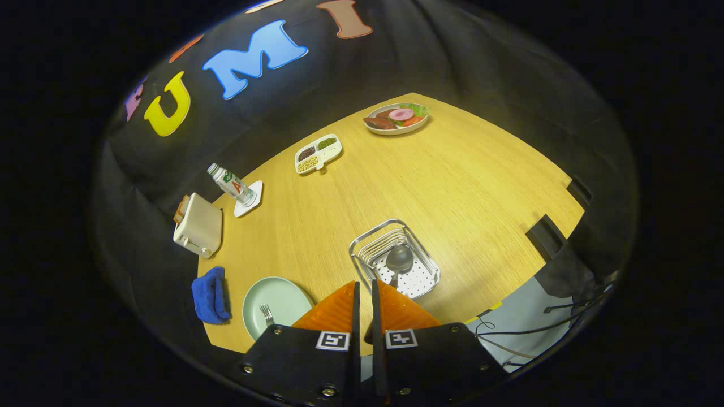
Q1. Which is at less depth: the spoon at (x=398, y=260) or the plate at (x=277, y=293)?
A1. spoon

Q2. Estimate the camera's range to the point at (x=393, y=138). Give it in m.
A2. 0.512

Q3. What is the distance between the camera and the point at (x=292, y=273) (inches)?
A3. 13.7

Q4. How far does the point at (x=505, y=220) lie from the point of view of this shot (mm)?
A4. 250

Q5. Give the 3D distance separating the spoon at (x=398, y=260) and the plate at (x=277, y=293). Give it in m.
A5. 0.261

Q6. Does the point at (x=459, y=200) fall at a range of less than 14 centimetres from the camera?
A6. no

